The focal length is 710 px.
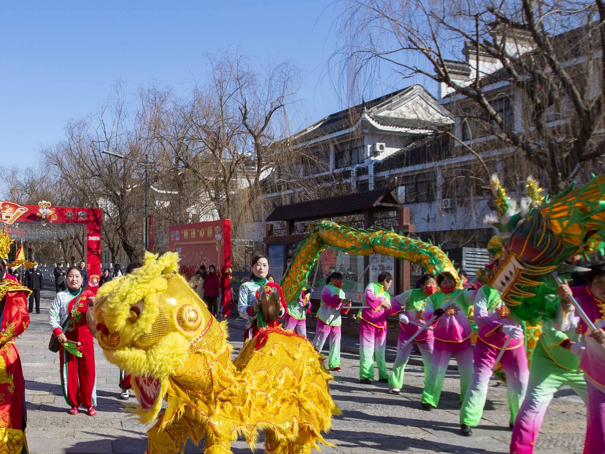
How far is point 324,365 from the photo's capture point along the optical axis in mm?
8696

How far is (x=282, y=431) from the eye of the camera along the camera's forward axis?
15.0 ft

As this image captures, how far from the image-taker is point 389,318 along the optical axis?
11043 millimetres

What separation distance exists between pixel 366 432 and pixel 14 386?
3.59m

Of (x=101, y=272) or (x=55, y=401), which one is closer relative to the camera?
(x=55, y=401)

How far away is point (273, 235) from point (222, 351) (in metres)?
11.3

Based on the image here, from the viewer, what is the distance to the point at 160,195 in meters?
30.2

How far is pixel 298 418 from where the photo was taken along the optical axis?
464cm

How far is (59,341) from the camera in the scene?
16.8 ft

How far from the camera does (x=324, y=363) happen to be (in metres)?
10.2

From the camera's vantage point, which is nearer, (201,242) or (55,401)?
(55,401)

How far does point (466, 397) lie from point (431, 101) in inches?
1156

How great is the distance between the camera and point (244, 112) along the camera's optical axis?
83.8ft

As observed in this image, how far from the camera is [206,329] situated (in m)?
4.20

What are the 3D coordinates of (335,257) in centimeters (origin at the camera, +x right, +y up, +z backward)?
(55, -60, -1414)

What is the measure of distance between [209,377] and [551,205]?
8.74 ft

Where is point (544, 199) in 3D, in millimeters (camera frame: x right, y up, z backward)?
(1936, 215, -6442)

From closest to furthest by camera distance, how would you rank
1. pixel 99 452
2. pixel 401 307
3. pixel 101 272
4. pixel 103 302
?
pixel 103 302 → pixel 99 452 → pixel 401 307 → pixel 101 272

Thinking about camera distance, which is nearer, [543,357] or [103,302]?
[103,302]

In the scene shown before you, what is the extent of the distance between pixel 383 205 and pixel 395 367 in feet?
15.2

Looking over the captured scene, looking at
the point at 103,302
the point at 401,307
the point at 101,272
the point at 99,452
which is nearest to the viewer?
the point at 103,302

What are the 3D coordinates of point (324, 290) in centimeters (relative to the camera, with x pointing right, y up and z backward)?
(24, -85, -969)

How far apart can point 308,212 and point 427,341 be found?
670 cm
